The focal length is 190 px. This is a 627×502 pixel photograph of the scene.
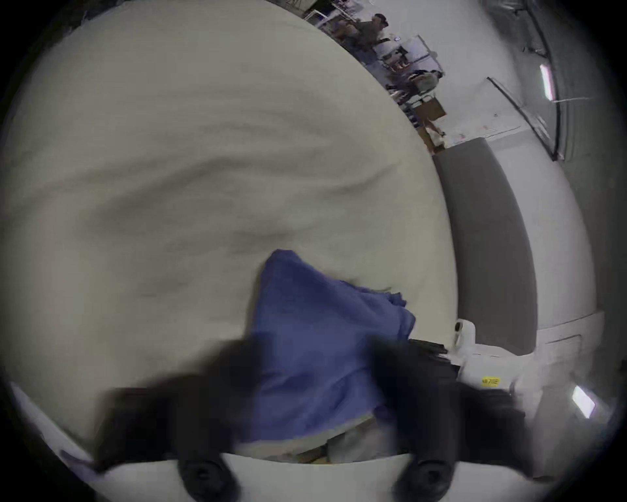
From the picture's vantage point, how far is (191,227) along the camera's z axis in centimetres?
12.5

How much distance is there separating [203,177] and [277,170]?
81 mm

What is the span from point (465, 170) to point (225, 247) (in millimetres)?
1485

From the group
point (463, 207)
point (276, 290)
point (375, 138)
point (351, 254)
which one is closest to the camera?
point (276, 290)

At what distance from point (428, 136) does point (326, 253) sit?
4947 mm

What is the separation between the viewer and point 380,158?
1.261 ft

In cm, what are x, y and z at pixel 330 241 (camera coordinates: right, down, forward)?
(2.0, -1.2, 22.2)

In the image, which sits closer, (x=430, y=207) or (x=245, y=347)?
(x=245, y=347)

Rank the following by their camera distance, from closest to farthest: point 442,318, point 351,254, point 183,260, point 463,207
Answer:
point 183,260 < point 351,254 < point 442,318 < point 463,207

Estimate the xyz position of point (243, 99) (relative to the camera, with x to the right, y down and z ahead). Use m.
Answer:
(-0.088, -0.191, 0.172)

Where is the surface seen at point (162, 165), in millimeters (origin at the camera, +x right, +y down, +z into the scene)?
(-128, -73, 112)

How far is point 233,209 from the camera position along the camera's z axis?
0.497 ft

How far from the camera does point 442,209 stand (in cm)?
84.0

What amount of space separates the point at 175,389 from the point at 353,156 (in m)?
0.39

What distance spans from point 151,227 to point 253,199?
3.75 inches

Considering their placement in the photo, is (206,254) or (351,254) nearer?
(206,254)

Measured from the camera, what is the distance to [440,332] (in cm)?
50.9

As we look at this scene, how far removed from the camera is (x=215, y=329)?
0.12 meters

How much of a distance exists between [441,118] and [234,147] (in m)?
8.61

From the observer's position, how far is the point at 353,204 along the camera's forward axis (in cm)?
26.8

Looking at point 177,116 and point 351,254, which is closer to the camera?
point 177,116

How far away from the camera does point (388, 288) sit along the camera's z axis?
0.967 ft

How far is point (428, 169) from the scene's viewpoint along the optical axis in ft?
2.80
